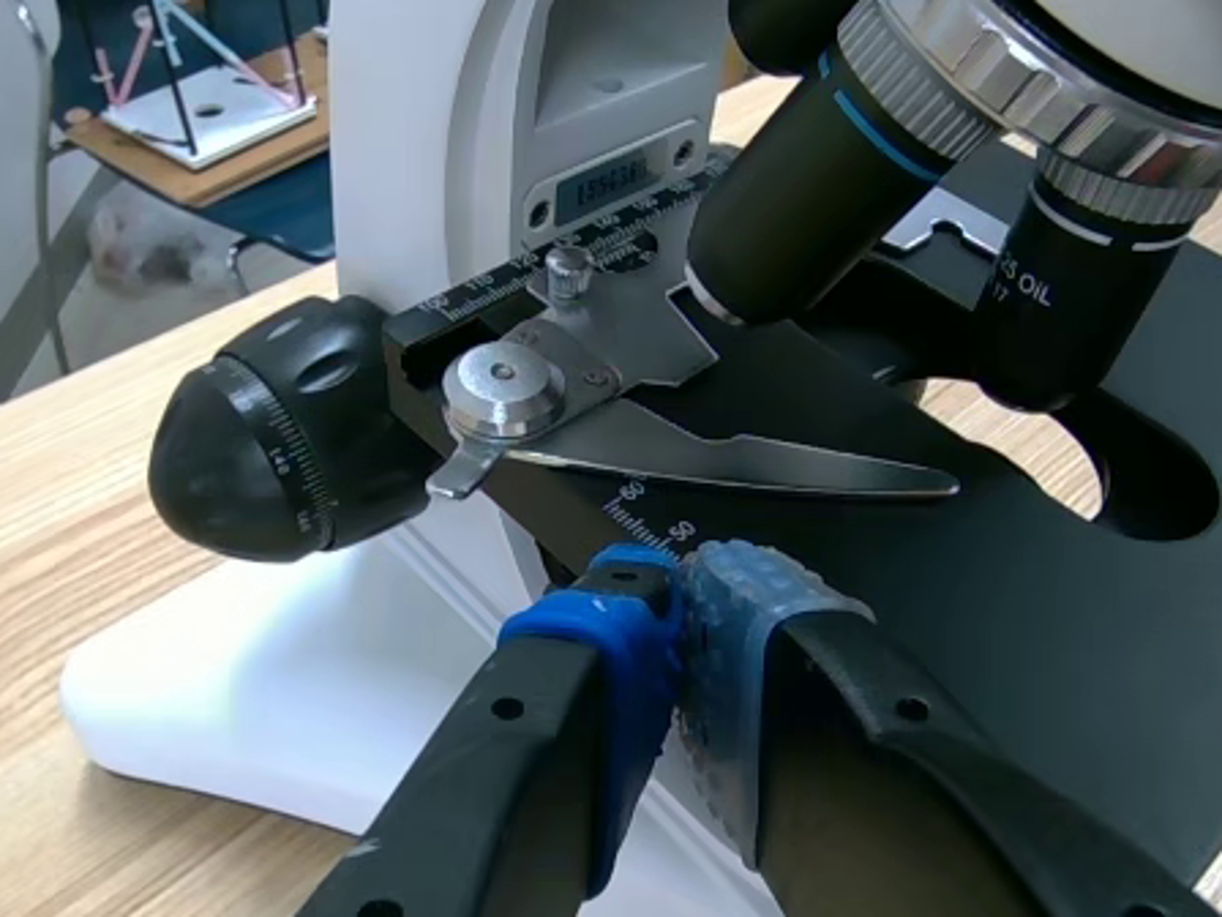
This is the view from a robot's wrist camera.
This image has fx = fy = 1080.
Q: Which one's further back, the objective lenses or the stage clip?
A: The stage clip.
Q: What width must the gripper clear to close on the objective lenses?
A: 2.0 cm.
Q: How far is the objective lenses at pixel (852, 151) located from the stage clip at pixel (721, 451)?
A: 4.4 cm.
Q: Please, the length of the objective lenses?
A: 4.3 cm.
